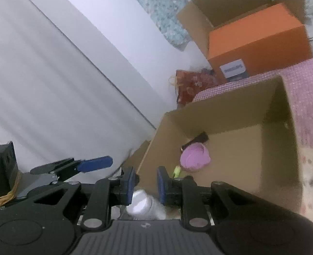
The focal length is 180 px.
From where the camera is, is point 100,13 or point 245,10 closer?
point 245,10

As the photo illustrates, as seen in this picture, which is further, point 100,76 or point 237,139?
point 100,76

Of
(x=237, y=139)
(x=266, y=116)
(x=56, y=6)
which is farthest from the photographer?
(x=56, y=6)

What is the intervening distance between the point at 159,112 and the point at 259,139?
0.990 meters

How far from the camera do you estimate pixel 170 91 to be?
1.248 meters

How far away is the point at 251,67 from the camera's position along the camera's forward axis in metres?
0.587

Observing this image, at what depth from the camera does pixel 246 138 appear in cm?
36.7

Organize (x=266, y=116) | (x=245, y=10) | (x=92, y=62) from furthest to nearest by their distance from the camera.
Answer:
(x=92, y=62) → (x=245, y=10) → (x=266, y=116)

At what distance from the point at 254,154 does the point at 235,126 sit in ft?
0.299

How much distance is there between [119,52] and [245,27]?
0.717 meters

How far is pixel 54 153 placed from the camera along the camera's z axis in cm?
99.4

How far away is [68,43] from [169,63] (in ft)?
2.483

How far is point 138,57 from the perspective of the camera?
43.29 inches

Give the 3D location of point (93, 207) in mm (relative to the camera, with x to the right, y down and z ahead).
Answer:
(-25, 32, 66)

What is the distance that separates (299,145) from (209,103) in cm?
23.5

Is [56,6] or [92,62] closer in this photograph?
[56,6]

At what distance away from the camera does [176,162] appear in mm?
456

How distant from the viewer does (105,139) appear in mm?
1254

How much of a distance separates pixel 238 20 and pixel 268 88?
1.737 feet

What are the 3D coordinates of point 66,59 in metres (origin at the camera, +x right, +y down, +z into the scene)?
(-0.613, -0.469, 1.066)

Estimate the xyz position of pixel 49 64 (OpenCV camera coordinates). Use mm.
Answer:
(-703, -420, 995)

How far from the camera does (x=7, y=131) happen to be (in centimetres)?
78.5

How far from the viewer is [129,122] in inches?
54.61
